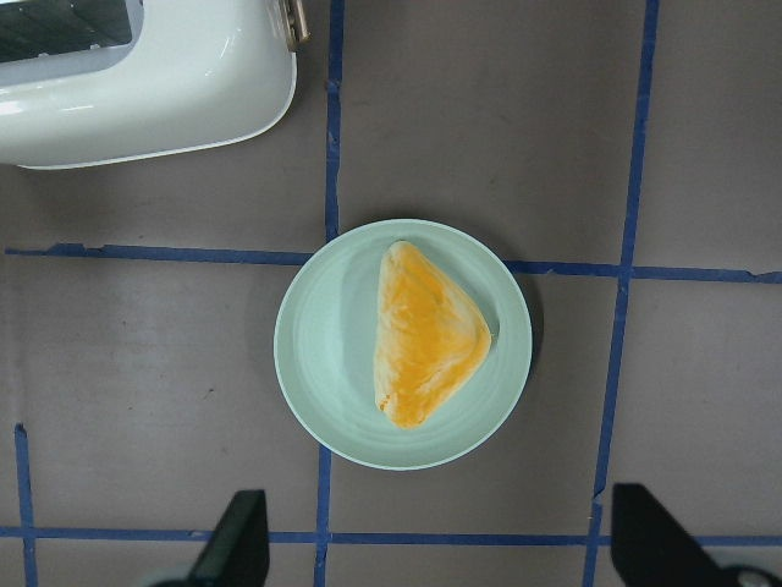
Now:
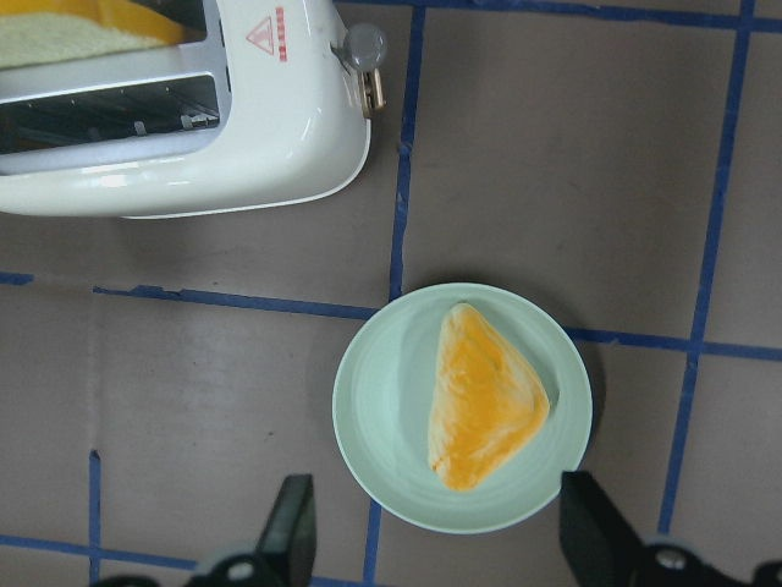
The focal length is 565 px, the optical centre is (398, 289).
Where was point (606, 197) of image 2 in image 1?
[535, 129]
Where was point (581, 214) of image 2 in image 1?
[511, 147]
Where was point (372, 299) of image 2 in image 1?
[308, 243]
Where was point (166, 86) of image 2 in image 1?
[71, 2]
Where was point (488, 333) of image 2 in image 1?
[427, 268]
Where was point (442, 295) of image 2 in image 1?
[380, 234]
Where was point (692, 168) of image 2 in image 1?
[614, 97]
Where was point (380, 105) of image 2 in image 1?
[305, 37]
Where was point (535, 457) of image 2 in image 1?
[480, 391]
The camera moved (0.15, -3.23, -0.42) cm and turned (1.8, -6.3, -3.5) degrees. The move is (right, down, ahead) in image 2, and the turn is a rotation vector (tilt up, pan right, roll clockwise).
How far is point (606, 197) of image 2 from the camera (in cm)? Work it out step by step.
Same point in image 1: (535, 129)
Lens distortion: small
Without the rotation = (535, 129) rotated by (-1.8, 6.3, 3.5) degrees = (611, 154)
Disparity in y = 154 - 197 = -43 px
Pixels from centre = 154 - 289 = -135 px
Depth = (focal length * move down - pixels from centre * move ahead) / disparity = (565 * (-3.23) - (-135) * (-0.42)) / (-43) = (-1824.95 - 56.7) / (-43) = -1881.65 / (-43) = 43.8 cm
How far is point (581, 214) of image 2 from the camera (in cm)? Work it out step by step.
Same point in image 1: (511, 147)
Lens distortion: small
Without the rotation = (511, 147) rotated by (-1.8, 6.3, 3.5) degrees = (584, 171)
Disparity in y = 171 - 214 = -43 px
Pixels from centre = 171 - 289 = -118 px
Depth = (focal length * move down - pixels from centre * move ahead) / disparity = (565 * (-3.23) - (-118) * (-0.42)) / (-43) = (-1824.95 - 49.56) / (-43) = -1874.51 / (-43) = 43.6 cm
